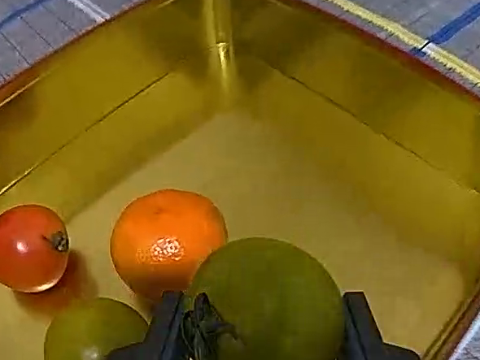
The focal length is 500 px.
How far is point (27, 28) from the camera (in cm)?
28.1
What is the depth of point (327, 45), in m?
0.209
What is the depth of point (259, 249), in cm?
10.6
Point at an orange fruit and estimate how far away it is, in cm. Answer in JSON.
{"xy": [168, 230], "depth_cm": 15.5}
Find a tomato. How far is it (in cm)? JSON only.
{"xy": [23, 249], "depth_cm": 15.7}
